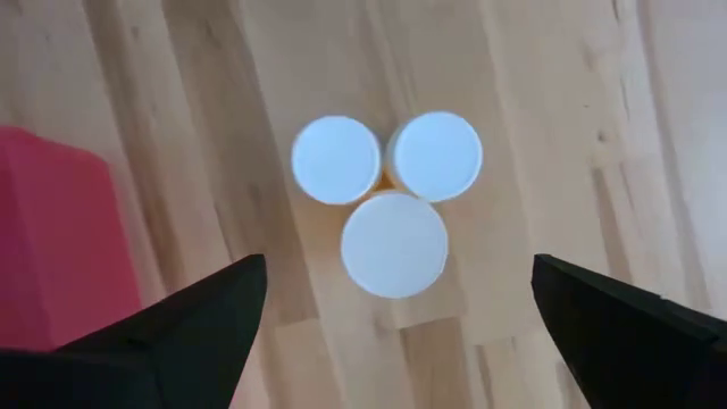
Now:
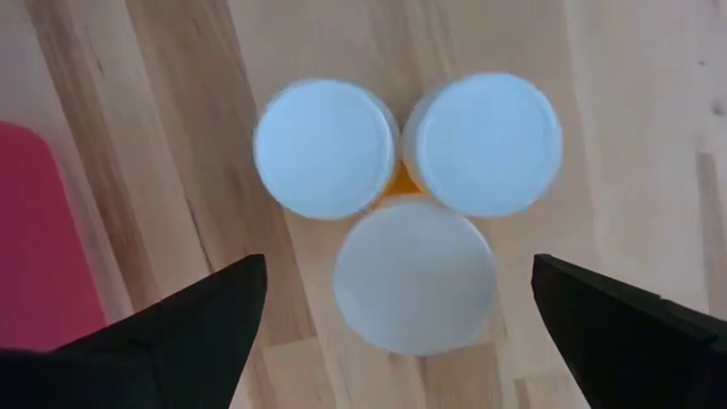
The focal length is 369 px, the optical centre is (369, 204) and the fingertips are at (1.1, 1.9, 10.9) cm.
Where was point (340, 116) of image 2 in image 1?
[347, 139]
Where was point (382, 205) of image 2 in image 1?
[372, 196]
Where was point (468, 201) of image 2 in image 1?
[427, 191]
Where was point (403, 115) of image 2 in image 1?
[386, 139]
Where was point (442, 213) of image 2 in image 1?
[413, 200]
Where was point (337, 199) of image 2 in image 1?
[345, 191]
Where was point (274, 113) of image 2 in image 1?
[305, 137]
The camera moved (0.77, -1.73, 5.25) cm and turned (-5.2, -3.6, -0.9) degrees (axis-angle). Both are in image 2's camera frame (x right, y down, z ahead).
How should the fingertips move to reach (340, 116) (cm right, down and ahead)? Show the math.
Same point in image 1: (347, 139)
Lens distortion: small
Corrected for the turn = (347, 139) rotated by (5.2, 3.6, 0.9) degrees = (371, 104)
Disparity in x = 371 - 340 = 31 px
Pixels from centre = 371 - 369 = 2 px
Depth = (focal length × move right - pixels from centre × move ahead) / disparity = (369 × 0.77 - 2 × 5.25) / 31 = (284.13 - 10.5) / 31 = 273.63 / 31 = 8.8 cm
Right of the camera = (x - centre x) × depth / focal length = (340 - 369) × 8.8 / 369 = -0.7 cm
Down from the camera = (y - centre y) × depth / focal length = (116 - 204) × 8.8 / 369 = -2.1 cm
Offset = (right, down, depth) - fingertips = (-0.7, -2.1, 8.8) - (1.1, 1.9, 10.9) = (-1.8, -4.0, -2.1) cm
Between the fingers? no
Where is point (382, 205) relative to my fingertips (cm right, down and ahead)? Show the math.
Same point in image 1: (372, 196)
Lens distortion: small
Corrected for the turn = (372, 196) rotated by (5.2, 3.6, 0.9) degrees = (396, 162)
Disparity in y = 162 - 205 = -43 px
Pixels from centre = 162 - 204 = -42 px
Depth = (focal length × move down - pixels from centre × move ahead) / disparity = (369 × (-1.73) - (-42) × 5.25) / (-43) = (-638.37 - (-220.5)) / (-43) = -417.87 / (-43) = 9.7 cm
Right of the camera = (x - centre x) × depth / focal length = (382 - 369) × 9.7 / 369 = 0.3 cm
Down from the camera = (y - centre y) × depth / focal length = (205 - 204) × 9.7 / 369 = 0.0 cm
Offset = (right, down, depth) - fingertips = (0.3, 0.0, 9.7) - (1.1, 1.9, 10.9) = (-0.8, -1.9, -1.2) cm
Between the fingers? no
